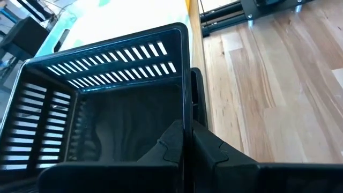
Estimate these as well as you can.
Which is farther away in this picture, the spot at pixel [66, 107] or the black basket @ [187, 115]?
The spot at pixel [66, 107], by depth.
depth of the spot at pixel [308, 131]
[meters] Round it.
About 0.28 m from the camera.
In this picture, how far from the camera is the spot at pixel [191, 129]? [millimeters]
It's about 91 mm away.
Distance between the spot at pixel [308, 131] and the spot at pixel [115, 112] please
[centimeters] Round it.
Estimated: 30 cm.
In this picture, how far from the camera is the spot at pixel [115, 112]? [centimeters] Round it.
The spot at pixel [115, 112] sits about 20 cm away.
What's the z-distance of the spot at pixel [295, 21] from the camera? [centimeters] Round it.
It's roughly 40 cm from the lens.
